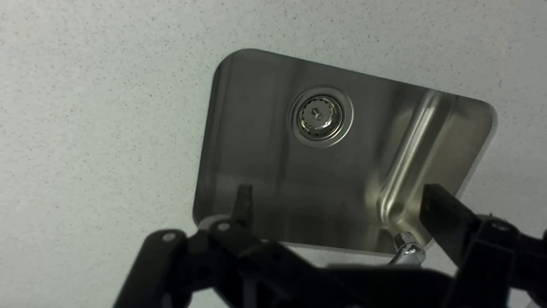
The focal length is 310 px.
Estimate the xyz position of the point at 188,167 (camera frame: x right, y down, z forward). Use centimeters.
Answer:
(-11.0, 1.7, 40.2)

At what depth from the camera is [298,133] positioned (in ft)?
1.865

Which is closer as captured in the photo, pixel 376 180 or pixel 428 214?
pixel 428 214

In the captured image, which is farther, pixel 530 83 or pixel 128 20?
pixel 530 83

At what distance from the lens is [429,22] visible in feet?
1.136

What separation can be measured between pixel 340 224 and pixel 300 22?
39.9 cm

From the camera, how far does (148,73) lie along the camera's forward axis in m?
0.347

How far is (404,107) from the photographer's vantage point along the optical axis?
547 millimetres

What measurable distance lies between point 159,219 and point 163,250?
0.357 metres

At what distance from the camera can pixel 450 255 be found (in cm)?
13.1

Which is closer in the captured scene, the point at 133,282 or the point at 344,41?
the point at 133,282

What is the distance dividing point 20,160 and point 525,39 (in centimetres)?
61.1

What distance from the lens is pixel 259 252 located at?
94 mm

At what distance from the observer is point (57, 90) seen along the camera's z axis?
13.61 inches

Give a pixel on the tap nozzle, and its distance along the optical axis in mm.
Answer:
(411, 253), 299 mm

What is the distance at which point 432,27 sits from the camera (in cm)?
34.9

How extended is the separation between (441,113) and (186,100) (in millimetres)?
409

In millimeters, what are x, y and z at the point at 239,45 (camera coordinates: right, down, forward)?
(-39, -118, 342)
